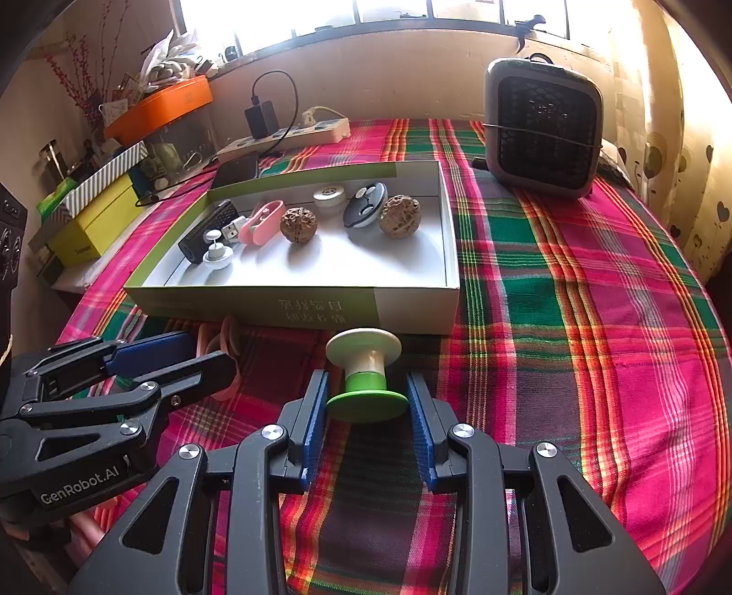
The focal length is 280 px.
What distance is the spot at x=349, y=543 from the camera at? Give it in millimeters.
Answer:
approximately 84 millimeters
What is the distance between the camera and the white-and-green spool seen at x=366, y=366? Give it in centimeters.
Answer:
approximately 11.1 centimeters
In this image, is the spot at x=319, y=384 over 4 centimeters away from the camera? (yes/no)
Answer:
yes
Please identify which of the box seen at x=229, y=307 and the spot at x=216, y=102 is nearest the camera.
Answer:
the box seen at x=229, y=307
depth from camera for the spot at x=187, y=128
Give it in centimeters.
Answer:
approximately 44.3 centimeters
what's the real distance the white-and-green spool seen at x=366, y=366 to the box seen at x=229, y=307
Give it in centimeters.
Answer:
approximately 9.4 centimeters
